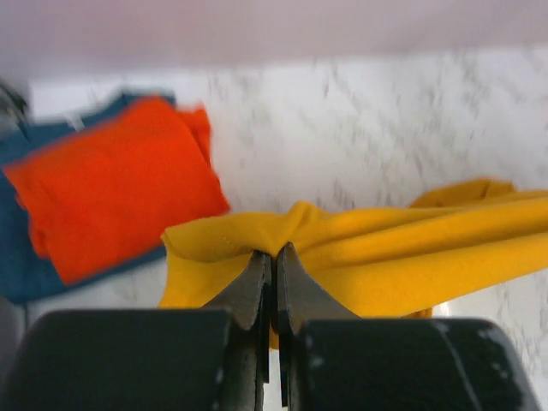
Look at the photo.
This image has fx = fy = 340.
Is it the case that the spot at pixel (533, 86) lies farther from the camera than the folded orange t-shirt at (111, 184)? yes
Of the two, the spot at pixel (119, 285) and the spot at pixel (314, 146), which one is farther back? Given the spot at pixel (119, 285) and the spot at pixel (314, 146), the farther one from the lens is the spot at pixel (314, 146).
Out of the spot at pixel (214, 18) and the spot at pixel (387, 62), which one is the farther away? Comparing how far the spot at pixel (214, 18) and the spot at pixel (387, 62) are from the camera, the farther is the spot at pixel (387, 62).
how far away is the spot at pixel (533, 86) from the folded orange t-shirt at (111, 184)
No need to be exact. Measured in 3D, the distance from the folded orange t-shirt at (111, 184) to the spot at pixel (533, 86) is 31 inches.
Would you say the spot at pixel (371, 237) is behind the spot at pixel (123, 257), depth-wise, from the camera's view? no
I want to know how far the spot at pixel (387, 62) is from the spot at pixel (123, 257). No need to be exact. As the crow flies, the spot at pixel (387, 62) to the spot at pixel (123, 257) is 21 inches.
